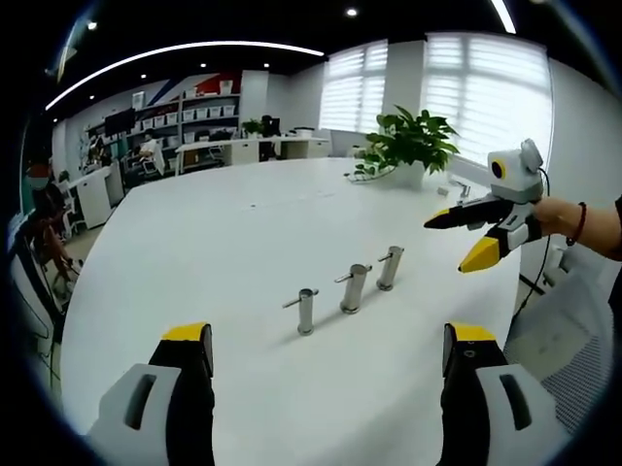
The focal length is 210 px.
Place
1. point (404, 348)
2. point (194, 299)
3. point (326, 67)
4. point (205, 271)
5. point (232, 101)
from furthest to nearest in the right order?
point (232, 101) > point (326, 67) > point (205, 271) > point (194, 299) > point (404, 348)

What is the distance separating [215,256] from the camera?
0.314 metres

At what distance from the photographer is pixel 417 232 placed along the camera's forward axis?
1.497ft

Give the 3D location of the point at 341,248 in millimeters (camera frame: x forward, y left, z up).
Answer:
(373, -33, -21)

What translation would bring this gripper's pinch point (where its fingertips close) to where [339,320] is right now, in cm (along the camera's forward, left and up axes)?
(11.8, -1.6, -4.4)

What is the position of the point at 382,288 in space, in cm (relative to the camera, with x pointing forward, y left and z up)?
(28.4, -8.6, -7.6)

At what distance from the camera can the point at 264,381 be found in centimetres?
15.7

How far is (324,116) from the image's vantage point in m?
3.918

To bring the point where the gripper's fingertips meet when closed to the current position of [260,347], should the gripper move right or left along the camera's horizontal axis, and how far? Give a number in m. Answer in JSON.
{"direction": "left", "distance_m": 0.070}

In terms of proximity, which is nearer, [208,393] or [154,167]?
[208,393]

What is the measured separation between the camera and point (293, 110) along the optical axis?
480.0cm

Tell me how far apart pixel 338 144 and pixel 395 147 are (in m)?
0.991

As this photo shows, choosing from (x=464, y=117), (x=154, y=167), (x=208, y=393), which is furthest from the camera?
(x=154, y=167)

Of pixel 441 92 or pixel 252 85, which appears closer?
pixel 441 92

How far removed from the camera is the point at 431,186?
36.36 inches

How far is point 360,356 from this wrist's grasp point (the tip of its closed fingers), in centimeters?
10.9

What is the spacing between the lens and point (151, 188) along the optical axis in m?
0.630

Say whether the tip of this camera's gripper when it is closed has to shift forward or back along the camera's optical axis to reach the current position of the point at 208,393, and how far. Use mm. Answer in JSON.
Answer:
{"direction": "back", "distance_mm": 59}

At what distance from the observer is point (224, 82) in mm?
3603

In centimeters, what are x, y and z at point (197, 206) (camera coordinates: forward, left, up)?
(48.8, 34.6, 8.3)

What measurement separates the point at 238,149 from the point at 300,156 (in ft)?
3.903

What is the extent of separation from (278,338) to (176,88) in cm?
592.6

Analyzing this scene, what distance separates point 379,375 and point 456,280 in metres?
0.238

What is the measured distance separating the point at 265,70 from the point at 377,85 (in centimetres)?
346.4

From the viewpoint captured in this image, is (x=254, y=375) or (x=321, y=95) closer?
(x=254, y=375)

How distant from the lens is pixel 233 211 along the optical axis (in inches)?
18.63

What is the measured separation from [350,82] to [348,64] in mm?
454
